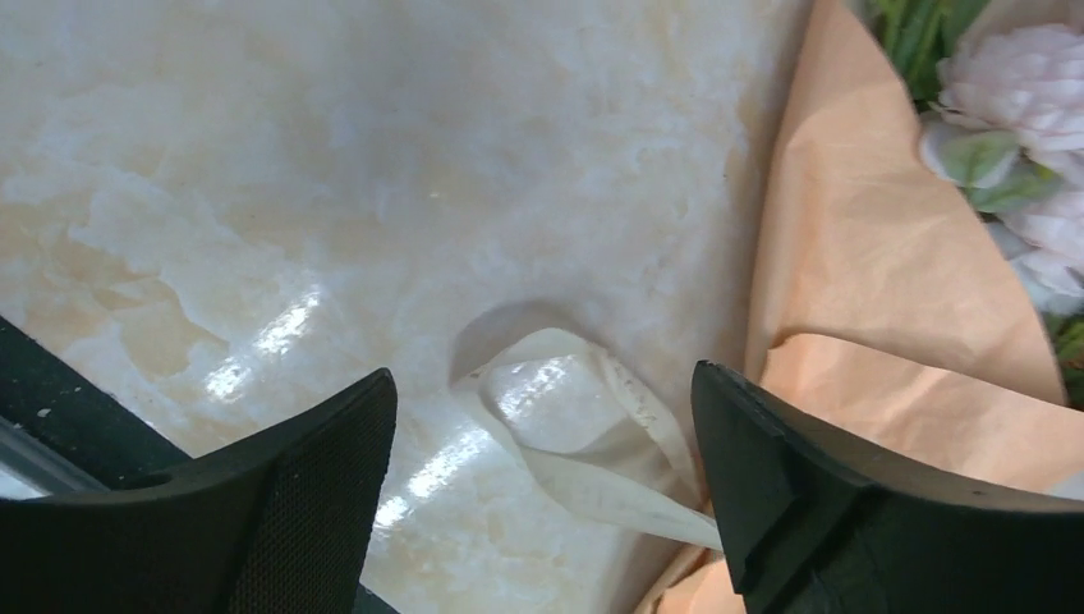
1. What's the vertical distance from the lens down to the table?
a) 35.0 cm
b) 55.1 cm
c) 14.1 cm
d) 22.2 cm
d) 22.2 cm
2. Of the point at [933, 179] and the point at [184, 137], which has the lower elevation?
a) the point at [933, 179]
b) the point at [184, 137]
b) the point at [184, 137]
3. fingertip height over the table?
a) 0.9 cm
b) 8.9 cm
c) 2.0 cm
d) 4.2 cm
b) 8.9 cm
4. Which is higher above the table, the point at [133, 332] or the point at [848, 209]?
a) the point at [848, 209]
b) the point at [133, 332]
a) the point at [848, 209]
